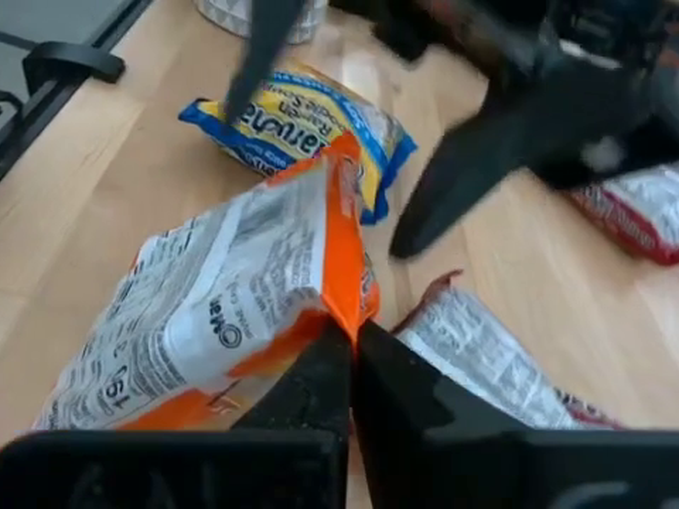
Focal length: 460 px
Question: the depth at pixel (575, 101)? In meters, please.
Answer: ~0.140 meters

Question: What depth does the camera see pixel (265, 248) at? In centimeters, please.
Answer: ~12.2 centimeters

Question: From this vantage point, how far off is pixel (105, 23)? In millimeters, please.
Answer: ~353 millimeters

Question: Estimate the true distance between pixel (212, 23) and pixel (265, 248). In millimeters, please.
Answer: ~368 millimeters

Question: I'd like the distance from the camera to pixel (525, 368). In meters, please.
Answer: ~0.226 meters

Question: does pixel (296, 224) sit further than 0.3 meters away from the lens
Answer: no

